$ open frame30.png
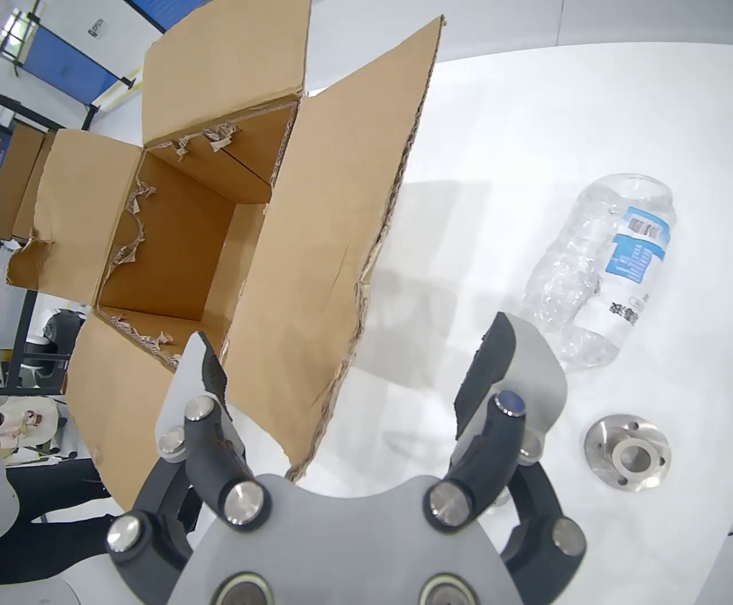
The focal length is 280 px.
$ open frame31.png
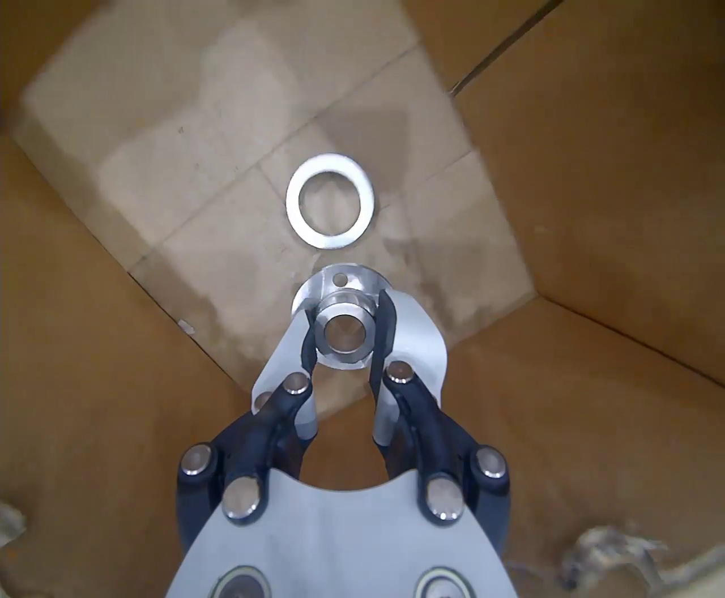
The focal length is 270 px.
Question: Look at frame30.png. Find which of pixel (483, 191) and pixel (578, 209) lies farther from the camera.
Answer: Pixel (483, 191).

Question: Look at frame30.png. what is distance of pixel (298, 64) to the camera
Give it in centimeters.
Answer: 21.0 centimeters.

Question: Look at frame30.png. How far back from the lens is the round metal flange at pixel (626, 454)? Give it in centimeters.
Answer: 19.4 centimeters.

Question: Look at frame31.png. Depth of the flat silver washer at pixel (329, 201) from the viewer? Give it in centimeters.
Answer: 17.0 centimeters.

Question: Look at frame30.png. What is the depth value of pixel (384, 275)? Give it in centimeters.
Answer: 33.3 centimeters.

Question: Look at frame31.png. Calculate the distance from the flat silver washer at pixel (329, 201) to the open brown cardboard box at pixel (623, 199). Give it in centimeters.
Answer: 13.9 centimeters.

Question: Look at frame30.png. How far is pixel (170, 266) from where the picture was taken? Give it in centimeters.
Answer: 42.3 centimeters.

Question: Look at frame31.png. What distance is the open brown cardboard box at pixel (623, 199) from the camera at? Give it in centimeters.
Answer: 9.0 centimeters.

